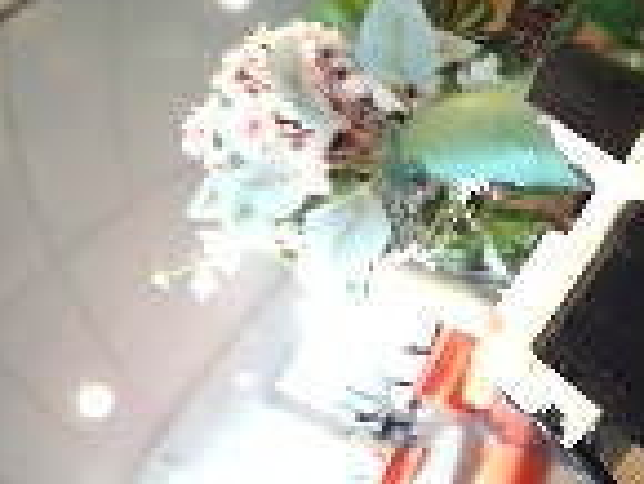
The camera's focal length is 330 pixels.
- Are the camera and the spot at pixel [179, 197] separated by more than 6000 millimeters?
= No
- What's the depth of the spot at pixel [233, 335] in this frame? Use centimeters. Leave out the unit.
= 352.0
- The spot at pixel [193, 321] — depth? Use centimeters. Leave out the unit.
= 284.0
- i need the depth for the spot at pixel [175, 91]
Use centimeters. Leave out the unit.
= 200.9
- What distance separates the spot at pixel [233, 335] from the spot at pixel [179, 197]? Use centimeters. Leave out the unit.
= 173.0
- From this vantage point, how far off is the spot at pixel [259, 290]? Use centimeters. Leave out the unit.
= 384.1
